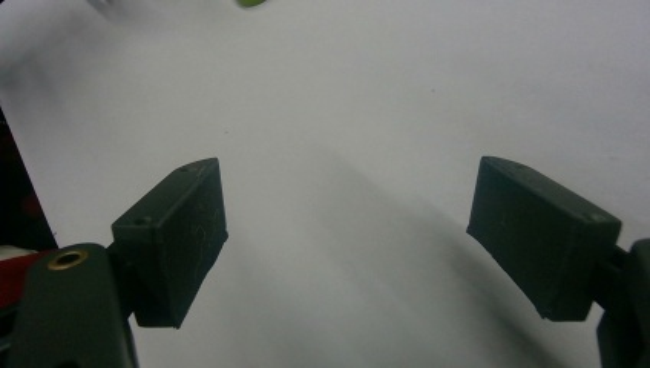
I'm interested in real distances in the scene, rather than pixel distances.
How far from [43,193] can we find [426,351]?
0.831ft

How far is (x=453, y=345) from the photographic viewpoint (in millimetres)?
105

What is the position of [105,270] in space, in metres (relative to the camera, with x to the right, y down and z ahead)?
(-0.042, 0.017, 0.064)

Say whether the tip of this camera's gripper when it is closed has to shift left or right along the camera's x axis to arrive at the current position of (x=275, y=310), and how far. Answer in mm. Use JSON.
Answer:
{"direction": "left", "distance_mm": 28}

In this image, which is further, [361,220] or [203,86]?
[203,86]

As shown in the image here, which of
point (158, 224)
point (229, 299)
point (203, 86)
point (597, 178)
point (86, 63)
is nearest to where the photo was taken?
point (158, 224)

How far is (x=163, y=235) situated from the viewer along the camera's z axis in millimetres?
69

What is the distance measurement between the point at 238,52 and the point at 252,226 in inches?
4.90

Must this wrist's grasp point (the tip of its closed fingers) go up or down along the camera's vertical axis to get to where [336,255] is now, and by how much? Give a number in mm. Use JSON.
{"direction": "down", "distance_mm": 20}

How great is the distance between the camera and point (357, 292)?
4.83 inches

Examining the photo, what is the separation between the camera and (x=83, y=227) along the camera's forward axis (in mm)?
191

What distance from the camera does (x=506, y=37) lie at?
151 millimetres

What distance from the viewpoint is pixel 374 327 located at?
115mm

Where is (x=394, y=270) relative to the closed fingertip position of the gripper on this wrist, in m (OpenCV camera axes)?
(0.017, 0.023, 0.009)

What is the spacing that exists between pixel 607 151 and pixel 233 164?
6.17 inches

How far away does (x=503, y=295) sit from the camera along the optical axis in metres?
0.11

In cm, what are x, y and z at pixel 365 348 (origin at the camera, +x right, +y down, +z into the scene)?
(1.4, 5.6, 11.3)

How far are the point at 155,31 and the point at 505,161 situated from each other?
28.2 centimetres

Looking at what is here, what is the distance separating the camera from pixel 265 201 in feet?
0.51

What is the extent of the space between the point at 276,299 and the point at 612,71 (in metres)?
0.16

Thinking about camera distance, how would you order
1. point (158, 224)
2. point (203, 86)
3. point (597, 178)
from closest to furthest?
point (158, 224) → point (597, 178) → point (203, 86)

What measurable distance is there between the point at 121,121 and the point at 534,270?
247 millimetres

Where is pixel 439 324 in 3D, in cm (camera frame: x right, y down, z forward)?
(3.8, 4.6, 10.9)

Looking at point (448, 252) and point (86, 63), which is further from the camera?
point (86, 63)

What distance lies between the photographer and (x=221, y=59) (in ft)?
0.72

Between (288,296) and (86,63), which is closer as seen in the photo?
(288,296)

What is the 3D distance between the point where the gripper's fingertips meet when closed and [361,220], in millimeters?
25
